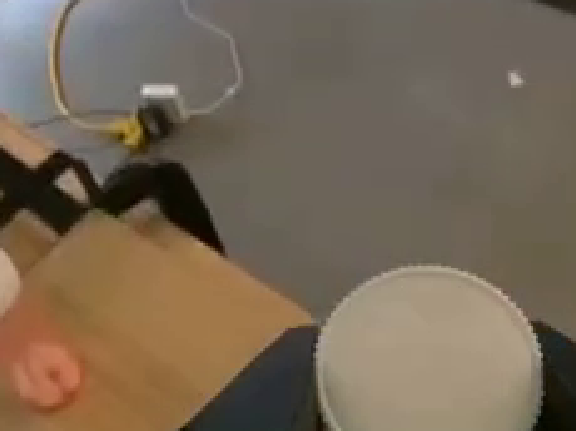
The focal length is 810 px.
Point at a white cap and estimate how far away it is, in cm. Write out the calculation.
Pixel: (426, 387)
Endpoints: (319, 385), (542, 385)
Size in pixels = 542 - 319 = 223 px
True size ≈ 2.4 cm
Distance = focal length · true size / size in pixels = 810 · 2.4 / 223 = 8.7 cm
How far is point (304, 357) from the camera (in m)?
0.093
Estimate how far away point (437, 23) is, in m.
1.880
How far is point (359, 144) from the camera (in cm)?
167.5
